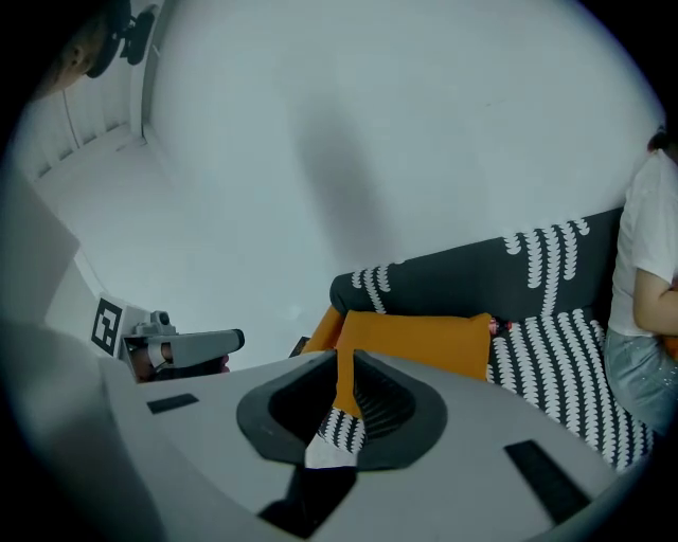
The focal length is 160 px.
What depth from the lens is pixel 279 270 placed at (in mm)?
1042

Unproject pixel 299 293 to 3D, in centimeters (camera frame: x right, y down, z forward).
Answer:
(-29.8, 16.2, 111.8)

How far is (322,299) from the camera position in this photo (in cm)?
103.1

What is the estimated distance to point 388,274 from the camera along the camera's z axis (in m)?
0.620

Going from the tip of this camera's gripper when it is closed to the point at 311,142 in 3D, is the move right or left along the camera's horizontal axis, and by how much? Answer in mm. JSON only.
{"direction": "left", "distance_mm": 89}

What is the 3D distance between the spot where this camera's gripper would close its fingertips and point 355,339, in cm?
50.6

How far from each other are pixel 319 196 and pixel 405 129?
36.7cm

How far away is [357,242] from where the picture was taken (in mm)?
640

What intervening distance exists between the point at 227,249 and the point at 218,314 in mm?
545

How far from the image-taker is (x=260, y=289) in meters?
1.325

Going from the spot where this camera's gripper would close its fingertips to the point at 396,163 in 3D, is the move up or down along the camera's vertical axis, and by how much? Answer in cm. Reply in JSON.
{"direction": "up", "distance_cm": 36.3}

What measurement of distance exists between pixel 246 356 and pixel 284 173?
4.610ft

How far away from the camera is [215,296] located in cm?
107.2

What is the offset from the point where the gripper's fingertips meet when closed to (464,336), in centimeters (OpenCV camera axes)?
(35.4, 13.0, 25.9)

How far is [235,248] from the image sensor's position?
3.642 ft

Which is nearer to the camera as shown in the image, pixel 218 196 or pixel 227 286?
pixel 218 196

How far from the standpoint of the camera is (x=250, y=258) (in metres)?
1.124

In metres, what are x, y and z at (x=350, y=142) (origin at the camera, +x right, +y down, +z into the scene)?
(0.028, -0.389, 0.405)

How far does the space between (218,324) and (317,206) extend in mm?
1195

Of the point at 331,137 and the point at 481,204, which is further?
the point at 331,137

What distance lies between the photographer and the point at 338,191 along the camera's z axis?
530mm

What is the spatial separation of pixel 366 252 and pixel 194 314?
4.262 feet

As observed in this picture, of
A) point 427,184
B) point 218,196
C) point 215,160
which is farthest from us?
point 218,196

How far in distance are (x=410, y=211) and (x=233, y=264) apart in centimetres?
144.2

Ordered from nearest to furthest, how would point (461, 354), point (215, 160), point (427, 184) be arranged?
point (461, 354) < point (427, 184) < point (215, 160)

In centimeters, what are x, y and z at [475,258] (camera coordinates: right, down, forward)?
(42.5, -3.9, 41.9)
